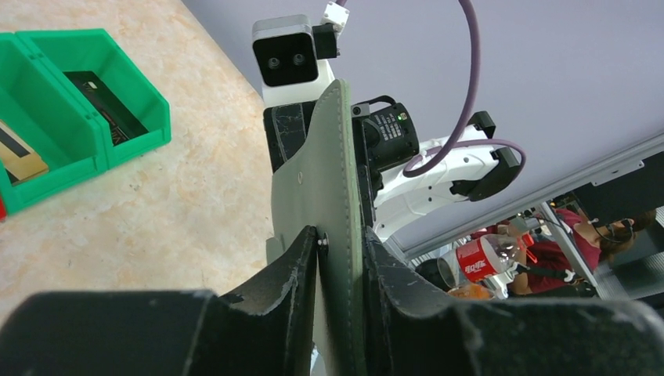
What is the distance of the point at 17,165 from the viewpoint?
0.39 m

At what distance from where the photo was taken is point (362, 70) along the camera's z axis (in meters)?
0.84

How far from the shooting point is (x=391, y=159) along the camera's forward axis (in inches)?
12.85

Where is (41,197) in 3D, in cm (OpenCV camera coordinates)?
(-33.8, 1.0, 38.1)

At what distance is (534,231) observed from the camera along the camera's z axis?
1.07 m

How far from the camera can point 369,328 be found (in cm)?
9.4

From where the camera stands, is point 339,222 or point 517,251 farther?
point 517,251

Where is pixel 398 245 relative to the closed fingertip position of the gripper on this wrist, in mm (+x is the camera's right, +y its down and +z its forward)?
(188, 156, 886)

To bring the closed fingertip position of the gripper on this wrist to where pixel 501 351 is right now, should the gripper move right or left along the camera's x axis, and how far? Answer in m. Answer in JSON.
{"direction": "right", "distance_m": 0.016}

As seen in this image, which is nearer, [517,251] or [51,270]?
[51,270]

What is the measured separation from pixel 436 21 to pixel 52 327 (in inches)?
33.28

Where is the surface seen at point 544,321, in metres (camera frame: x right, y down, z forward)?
(0.020, 0.013, 0.032)

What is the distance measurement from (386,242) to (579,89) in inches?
23.32

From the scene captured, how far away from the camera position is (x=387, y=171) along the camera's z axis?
1.294 ft

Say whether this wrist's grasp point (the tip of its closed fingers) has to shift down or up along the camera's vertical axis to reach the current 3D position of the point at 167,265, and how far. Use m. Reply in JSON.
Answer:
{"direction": "down", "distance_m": 0.091}

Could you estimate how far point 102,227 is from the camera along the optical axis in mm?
442

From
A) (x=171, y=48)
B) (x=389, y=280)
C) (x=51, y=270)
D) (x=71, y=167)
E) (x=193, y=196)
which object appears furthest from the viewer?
(x=171, y=48)

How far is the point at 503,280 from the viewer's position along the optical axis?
4.709 feet

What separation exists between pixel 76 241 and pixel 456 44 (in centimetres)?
78.2

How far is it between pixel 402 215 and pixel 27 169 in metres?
0.53

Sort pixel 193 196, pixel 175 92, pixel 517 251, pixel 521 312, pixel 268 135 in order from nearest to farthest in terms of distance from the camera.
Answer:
pixel 521 312 < pixel 268 135 < pixel 193 196 < pixel 175 92 < pixel 517 251

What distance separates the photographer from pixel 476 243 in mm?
908

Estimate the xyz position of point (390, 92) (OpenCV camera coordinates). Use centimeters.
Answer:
(13.2, -23.9, 84.4)

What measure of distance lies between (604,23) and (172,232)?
2.909 feet

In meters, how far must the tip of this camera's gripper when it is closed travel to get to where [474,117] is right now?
0.39

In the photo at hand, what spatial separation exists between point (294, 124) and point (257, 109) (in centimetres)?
64.1

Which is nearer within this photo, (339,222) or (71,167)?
(339,222)
